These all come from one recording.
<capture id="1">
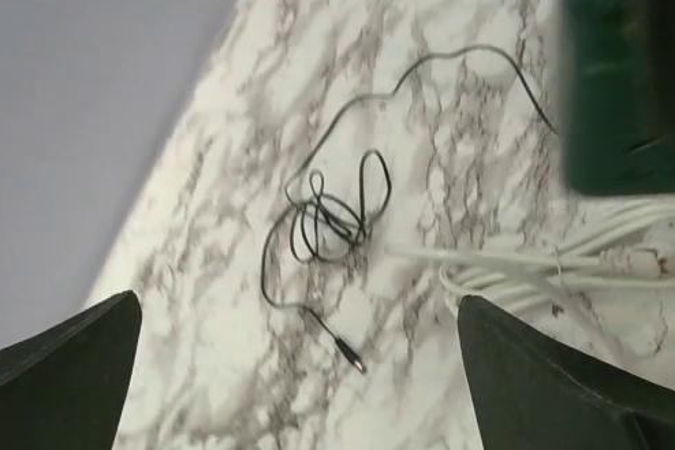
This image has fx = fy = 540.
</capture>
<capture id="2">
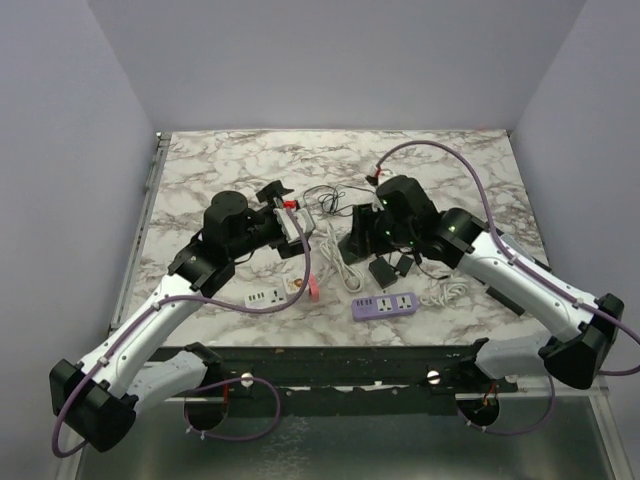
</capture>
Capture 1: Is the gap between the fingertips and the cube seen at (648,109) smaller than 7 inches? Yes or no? Yes
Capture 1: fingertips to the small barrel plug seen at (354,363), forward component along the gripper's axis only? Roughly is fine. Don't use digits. Five inches
